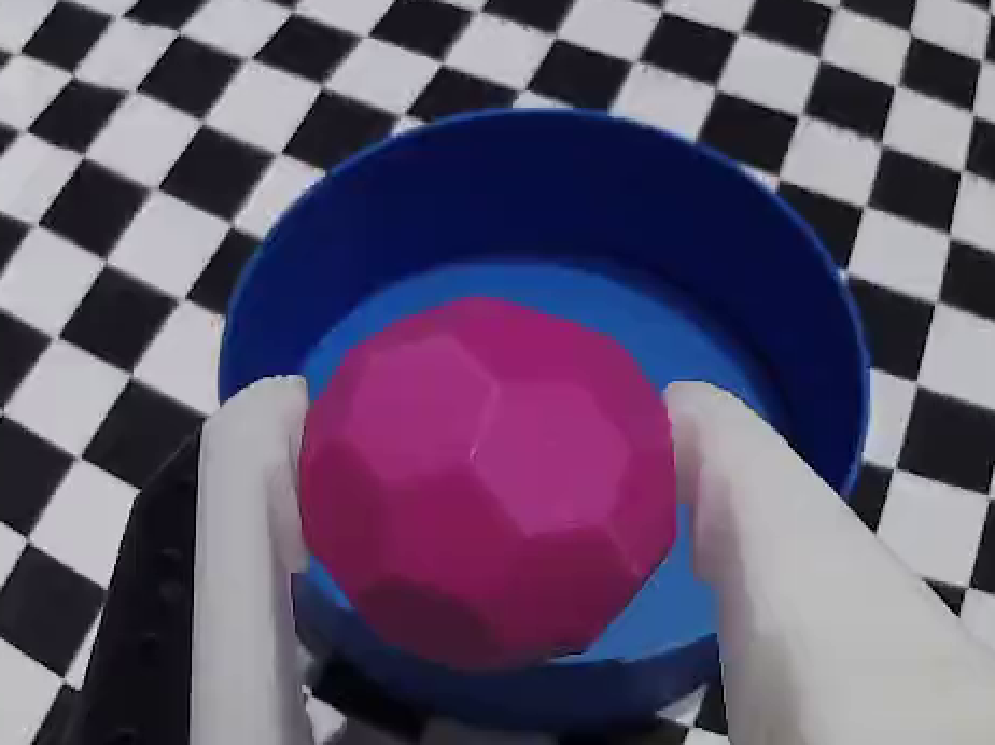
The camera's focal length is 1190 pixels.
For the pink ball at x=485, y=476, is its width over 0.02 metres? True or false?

true

